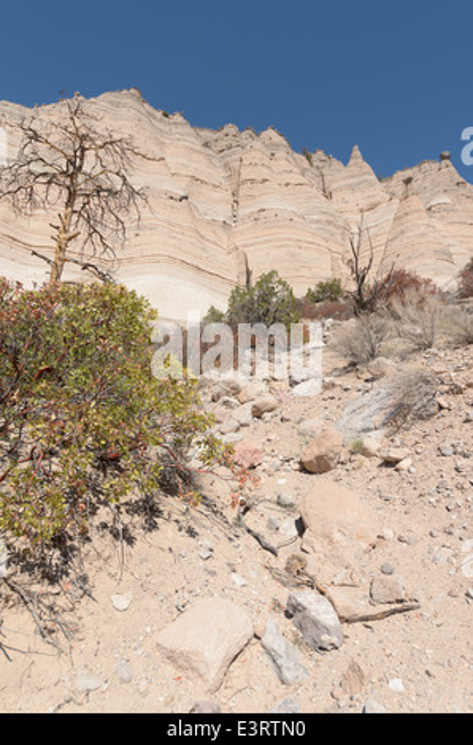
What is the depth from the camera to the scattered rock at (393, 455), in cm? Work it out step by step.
Edges: (380, 458), (409, 455)
Real span across the view ≈ 34.8 cm
Span in pixels = √((409 − 380)² + (458 − 455)²) = 29 px
Focal length ≈ 360 px
Depth = focal length × real span ÷ span in pixels = 360 × 34.8 ÷ 29 = 432.0 cm
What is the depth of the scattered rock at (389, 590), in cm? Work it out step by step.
Edges: (369, 591), (405, 591)
Real span across the view ≈ 27.5 cm
Span in pixels = 405 − 369 = 36 px
Depth = focal length × real span ÷ span in pixels = 360 × 27.5 ÷ 36 = 275.0 cm
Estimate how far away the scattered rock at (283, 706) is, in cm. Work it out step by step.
Edges: (270, 709), (299, 708)
Real span across the view ≈ 16.4 cm
Span in pixels = √((299 − 270)² + (709 − 708)²) = 29 px
Depth = focal length × real span ÷ span in pixels = 360 × 16.4 ÷ 29 = 203.6 cm
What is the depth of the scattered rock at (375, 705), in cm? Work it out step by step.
Edges: (362, 708), (385, 708)
Real span across the view ≈ 12.5 cm
Span in pixels = 385 − 362 = 23 px
Depth = focal length × real span ÷ span in pixels = 360 × 12.5 ÷ 23 = 195.7 cm
